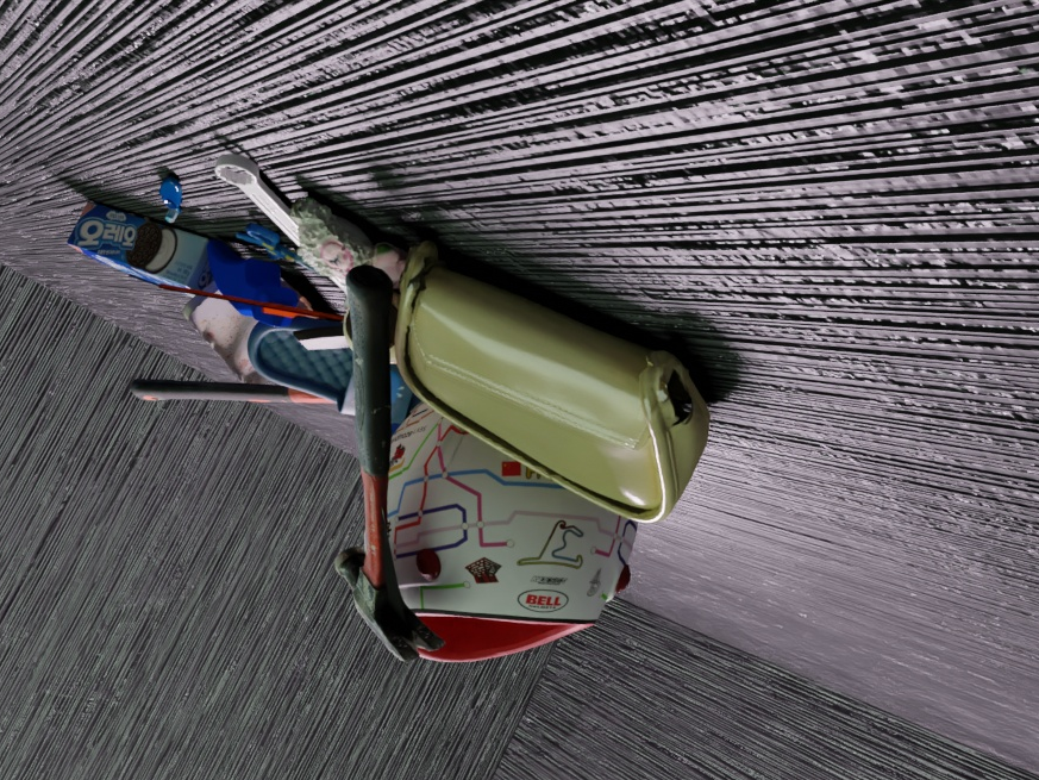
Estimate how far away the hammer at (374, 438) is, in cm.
80.1
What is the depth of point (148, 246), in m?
1.139
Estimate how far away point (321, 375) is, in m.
1.020
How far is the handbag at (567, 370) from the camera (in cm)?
76.2
